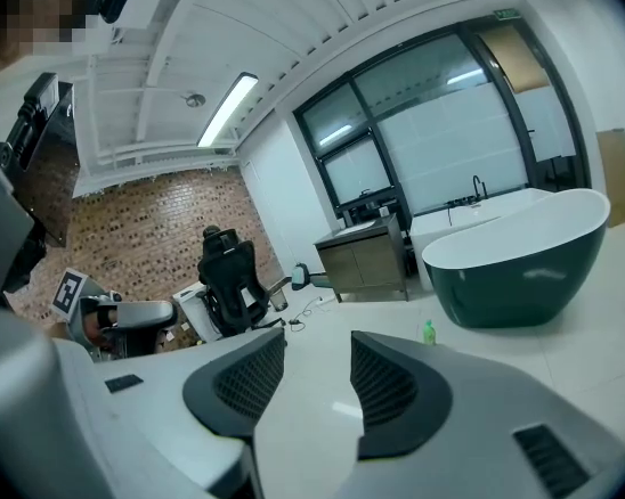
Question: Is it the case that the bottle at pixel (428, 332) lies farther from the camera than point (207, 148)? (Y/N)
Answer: N.

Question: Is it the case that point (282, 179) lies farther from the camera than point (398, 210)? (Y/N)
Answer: Y.

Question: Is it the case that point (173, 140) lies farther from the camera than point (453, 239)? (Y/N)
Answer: Y.

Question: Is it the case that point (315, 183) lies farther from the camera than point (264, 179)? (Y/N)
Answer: N.

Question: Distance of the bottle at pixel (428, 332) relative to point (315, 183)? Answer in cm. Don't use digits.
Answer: Two hundred three centimetres.

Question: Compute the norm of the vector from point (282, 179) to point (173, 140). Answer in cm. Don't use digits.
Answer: One hundred fifty-seven centimetres.

